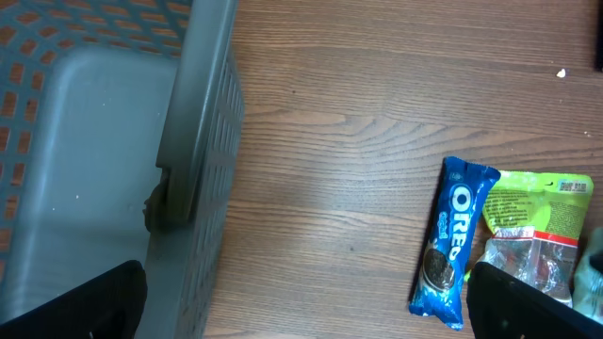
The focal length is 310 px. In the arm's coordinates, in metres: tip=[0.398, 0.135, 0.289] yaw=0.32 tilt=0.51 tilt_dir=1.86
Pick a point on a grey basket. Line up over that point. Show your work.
Grey basket: at (120, 90)
Spot straight below the gripper: (297, 208)
Gap right in the picture ≈ -0.226 m
Gap up in the picture ≈ 0.145 m
Picture right, in the arm's axes = (cos(yaw), sin(yaw)) = (cos(0.32), sin(0.32)) = (0.949, 0.315)
Picture up, in the arm's axes = (-sin(yaw), cos(yaw)) = (-0.315, 0.949)
Move = gap right × picture right + gap up × picture up = -0.226 × (0.949, 0.315) + 0.145 × (-0.315, 0.949) = (-0.260, 0.066) m
Goal = tip + move = (0.398, 0.135) + (-0.260, 0.066) = (0.138, 0.201) m
Length of the move = √((-0.260)² + 0.066²) = 0.268 m
Lined up already (within 0.02 m)? 0.268 ≥ 0.02, so no
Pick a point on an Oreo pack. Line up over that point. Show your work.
Oreo pack: at (469, 178)
Spot straight below the gripper: (297, 208)
Gap right in the picture ≈ 0.205 m
Gap up in the picture ≈ 0.040 m
Picture right, in the arm's axes = (cos(yaw), sin(yaw)) = (cos(0.32), sin(0.32)) = (0.949, 0.315)
Picture up, in the arm's axes = (-sin(yaw), cos(yaw)) = (-0.315, 0.949)
Move = gap right × picture right + gap up × picture up = 0.205 × (0.949, 0.315) + 0.040 × (-0.315, 0.949) = (0.182, 0.103) m
Goal = tip + move = (0.398, 0.135) + (0.182, 0.103) = (0.580, 0.238) m
Length of the move = √(0.182² + 0.103²) = 0.209 m
Lined up already (within 0.02 m)? 0.209 ≥ 0.02, so no
